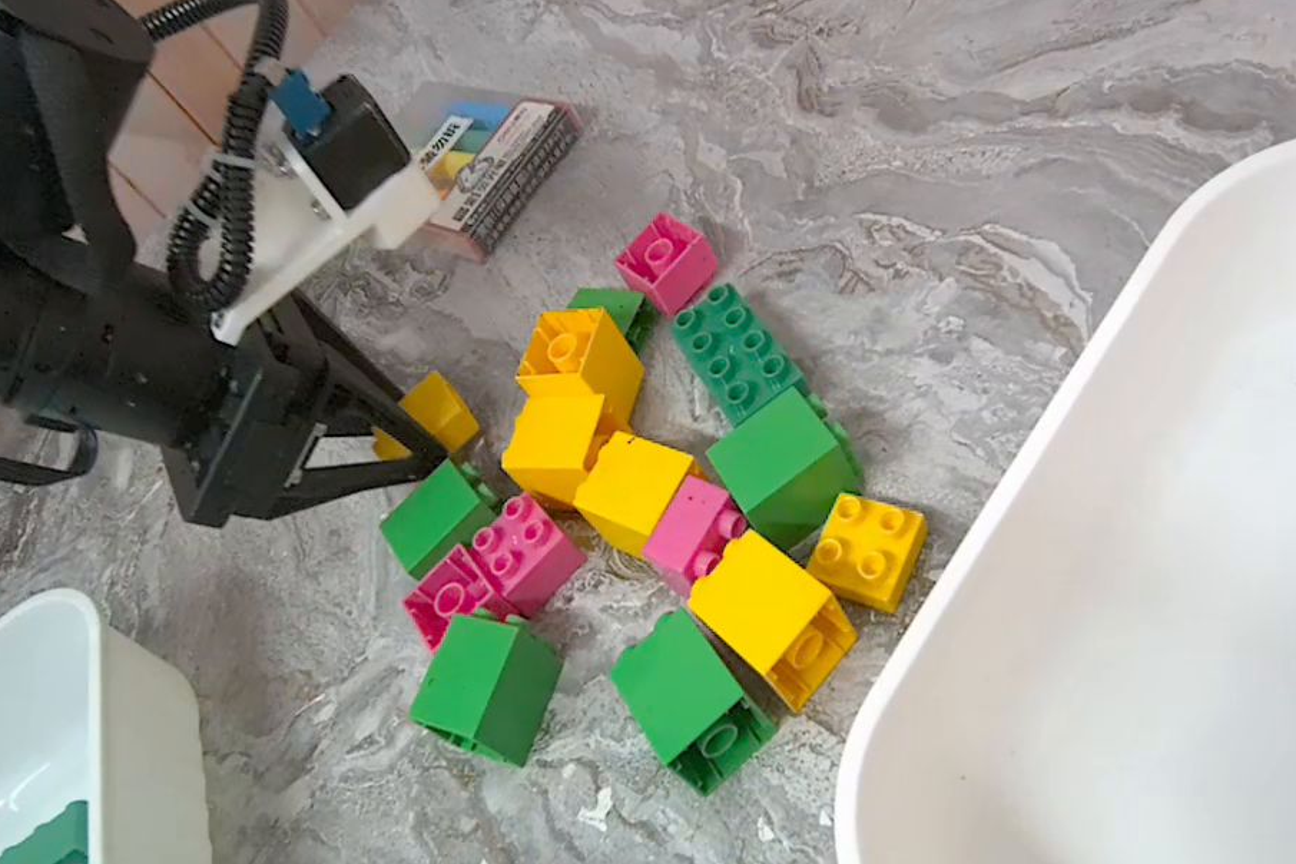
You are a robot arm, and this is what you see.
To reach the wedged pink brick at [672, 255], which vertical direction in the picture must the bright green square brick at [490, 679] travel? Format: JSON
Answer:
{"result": "up"}
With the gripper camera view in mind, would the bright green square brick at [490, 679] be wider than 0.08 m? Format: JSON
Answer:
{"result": false}
